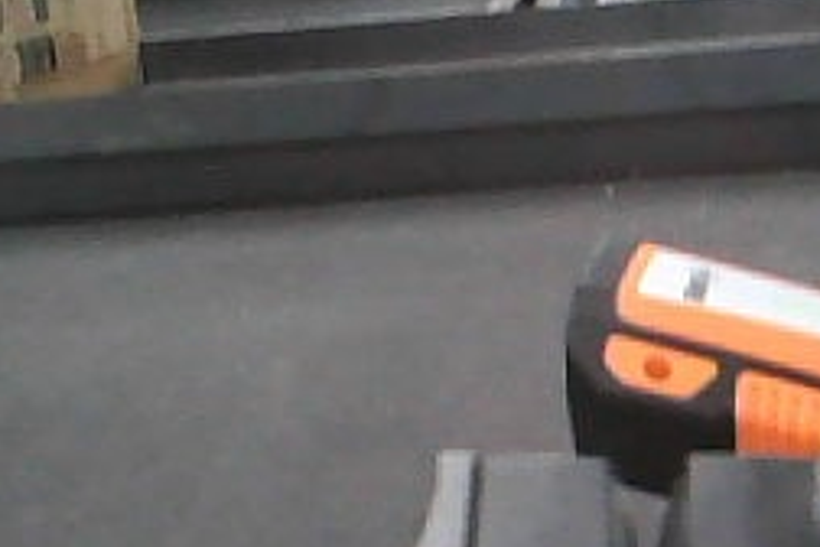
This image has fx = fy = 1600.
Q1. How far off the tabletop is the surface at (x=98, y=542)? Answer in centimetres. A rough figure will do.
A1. 0 centimetres

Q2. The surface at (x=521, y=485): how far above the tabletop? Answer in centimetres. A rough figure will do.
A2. 28 centimetres

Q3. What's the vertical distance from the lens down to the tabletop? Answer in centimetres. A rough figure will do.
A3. 34 centimetres

